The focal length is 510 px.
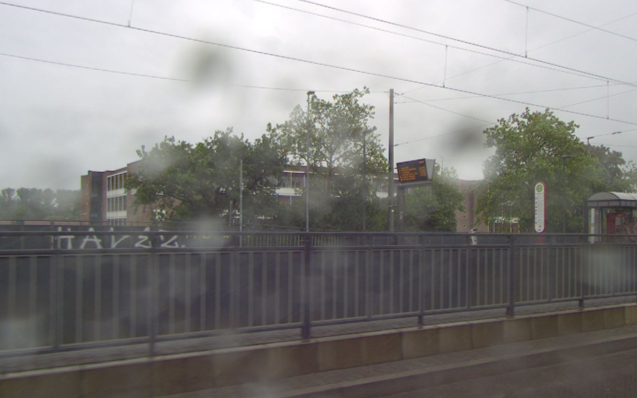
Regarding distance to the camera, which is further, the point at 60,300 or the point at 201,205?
the point at 201,205

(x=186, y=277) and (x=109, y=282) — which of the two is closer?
(x=109, y=282)

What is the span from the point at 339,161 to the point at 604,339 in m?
30.5

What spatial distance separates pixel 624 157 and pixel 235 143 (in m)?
48.9

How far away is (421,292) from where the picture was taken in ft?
18.3

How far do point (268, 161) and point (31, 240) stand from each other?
2136 centimetres

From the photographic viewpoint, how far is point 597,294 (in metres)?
7.42

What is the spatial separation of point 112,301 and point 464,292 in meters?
3.78

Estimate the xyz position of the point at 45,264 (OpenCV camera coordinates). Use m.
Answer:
(-6.27, 1.46, 11.74)

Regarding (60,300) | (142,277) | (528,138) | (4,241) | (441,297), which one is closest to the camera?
(60,300)

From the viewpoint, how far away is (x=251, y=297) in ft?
14.8

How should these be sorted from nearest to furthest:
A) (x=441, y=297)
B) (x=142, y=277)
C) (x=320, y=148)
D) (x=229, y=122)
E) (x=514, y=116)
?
(x=142, y=277)
(x=441, y=297)
(x=229, y=122)
(x=320, y=148)
(x=514, y=116)

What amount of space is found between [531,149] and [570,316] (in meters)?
43.2

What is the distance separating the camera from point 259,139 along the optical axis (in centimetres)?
3569

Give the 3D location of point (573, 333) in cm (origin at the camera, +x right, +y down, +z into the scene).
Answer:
(316, 160, 633)

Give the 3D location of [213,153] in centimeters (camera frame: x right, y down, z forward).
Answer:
(-694, -285, 3395)

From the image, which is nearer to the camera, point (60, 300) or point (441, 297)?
point (60, 300)

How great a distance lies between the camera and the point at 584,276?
710cm

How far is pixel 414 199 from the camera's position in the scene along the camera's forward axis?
4235cm

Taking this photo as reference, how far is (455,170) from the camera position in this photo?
43.5 m

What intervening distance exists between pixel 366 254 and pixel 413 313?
10.7m

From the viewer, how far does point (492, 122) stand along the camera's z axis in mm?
49122

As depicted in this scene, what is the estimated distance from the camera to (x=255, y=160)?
3416 centimetres
